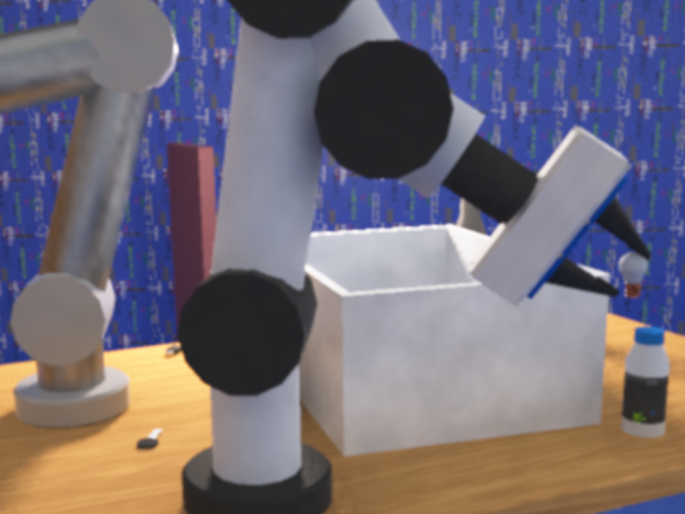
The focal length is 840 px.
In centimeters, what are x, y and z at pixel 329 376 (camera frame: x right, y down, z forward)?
(-1.4, 12.8, 89.0)

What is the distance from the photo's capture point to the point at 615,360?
1178 mm

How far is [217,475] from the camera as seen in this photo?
0.730 meters

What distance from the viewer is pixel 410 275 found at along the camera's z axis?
1.274 m

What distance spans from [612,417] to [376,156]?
499mm

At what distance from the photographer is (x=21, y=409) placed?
937 millimetres

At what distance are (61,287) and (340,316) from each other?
320 mm

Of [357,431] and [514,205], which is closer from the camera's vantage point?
[514,205]

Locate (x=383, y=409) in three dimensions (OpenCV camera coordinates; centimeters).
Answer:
(4.2, 15.7, 86.1)

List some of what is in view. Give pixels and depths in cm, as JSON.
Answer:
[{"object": "bottle", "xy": [646, 384], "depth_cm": 89.8}, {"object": "bulb", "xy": [633, 274], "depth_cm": 69.0}]

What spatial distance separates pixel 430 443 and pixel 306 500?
0.218 metres

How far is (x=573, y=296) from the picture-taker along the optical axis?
2.977 feet

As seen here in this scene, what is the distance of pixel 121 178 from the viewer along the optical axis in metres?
0.928

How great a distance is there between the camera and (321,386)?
3.032 ft

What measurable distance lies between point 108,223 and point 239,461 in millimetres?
355

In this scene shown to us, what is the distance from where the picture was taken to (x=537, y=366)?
909 millimetres
